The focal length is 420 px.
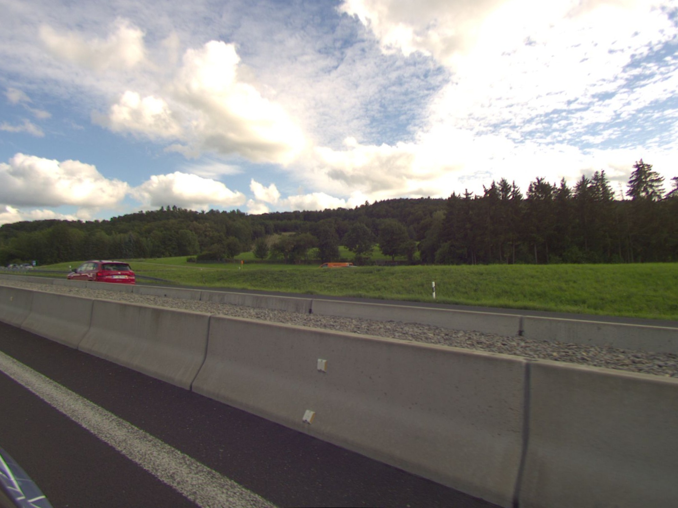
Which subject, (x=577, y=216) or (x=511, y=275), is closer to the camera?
(x=511, y=275)

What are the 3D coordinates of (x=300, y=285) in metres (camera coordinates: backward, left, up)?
(-31.73, 2.88, -2.27)

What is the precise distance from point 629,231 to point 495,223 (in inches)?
881

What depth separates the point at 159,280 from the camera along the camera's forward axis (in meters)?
17.4

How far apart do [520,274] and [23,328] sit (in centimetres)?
2337

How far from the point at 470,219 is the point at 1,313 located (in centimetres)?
7182

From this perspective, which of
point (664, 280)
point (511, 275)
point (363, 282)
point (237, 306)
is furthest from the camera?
point (363, 282)

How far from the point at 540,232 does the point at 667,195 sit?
23.9 meters

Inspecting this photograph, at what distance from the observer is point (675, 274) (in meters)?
20.3

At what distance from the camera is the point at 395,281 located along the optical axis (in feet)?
91.4

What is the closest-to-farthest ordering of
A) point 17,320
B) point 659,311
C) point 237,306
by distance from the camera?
point 237,306
point 17,320
point 659,311

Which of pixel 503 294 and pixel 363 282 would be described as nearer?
pixel 503 294

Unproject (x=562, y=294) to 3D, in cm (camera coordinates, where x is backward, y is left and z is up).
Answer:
(-2014, -1060, -189)

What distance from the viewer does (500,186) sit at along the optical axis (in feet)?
250

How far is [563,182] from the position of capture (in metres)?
74.7

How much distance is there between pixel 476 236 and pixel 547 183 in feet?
49.6

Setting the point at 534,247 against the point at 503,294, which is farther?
the point at 534,247

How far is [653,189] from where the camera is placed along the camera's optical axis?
238 feet

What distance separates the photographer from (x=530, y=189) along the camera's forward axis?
75.2 metres

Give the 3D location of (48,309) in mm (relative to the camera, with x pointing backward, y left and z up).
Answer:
(-8508, 5863, -1097)

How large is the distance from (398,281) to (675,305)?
14743mm

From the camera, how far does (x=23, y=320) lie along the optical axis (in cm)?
926

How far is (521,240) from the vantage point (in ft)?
241
